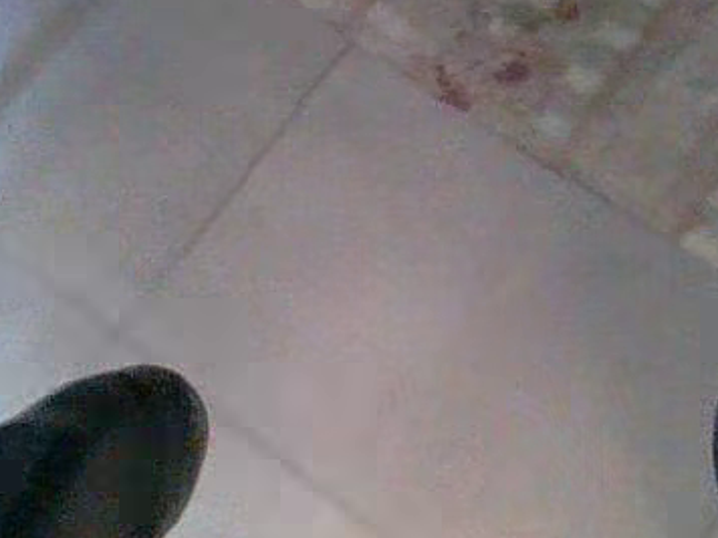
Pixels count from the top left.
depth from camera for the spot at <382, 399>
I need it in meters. Approximately 0.643m
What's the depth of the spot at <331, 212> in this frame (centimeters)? Approximately 68.7cm
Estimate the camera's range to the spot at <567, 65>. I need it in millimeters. Approximately 715mm
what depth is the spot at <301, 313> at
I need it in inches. Approximately 26.2in
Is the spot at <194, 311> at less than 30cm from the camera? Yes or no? No
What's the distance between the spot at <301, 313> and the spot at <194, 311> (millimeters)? Approximately 88mm
